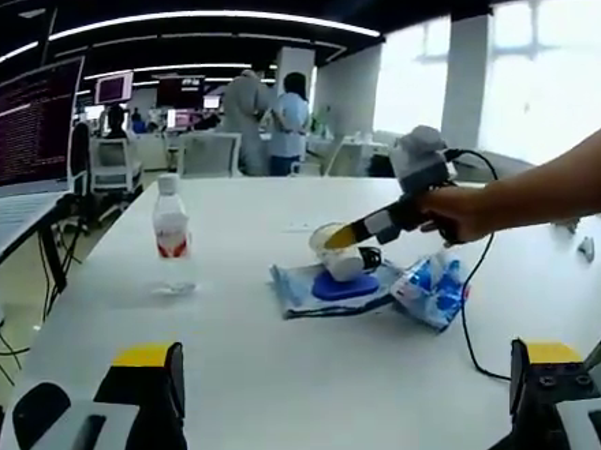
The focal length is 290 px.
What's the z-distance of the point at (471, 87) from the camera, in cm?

Depth: 254.9 cm.

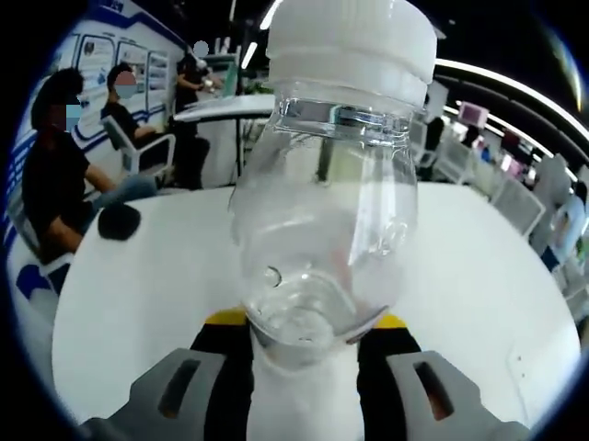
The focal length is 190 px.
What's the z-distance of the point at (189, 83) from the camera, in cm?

Depth: 127.1 cm.

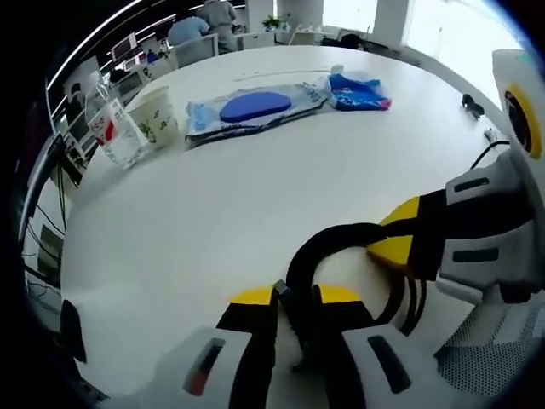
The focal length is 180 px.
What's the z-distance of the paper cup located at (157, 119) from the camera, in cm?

Depth: 17.1 cm.

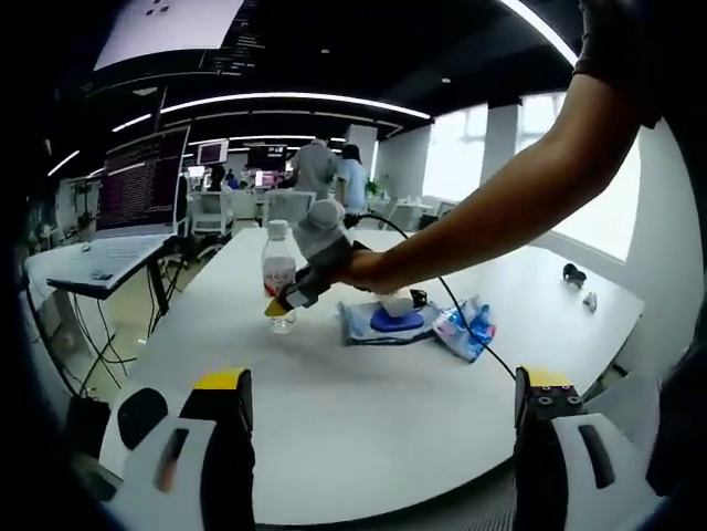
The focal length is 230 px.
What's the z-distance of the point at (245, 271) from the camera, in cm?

Depth: 58.7 cm.

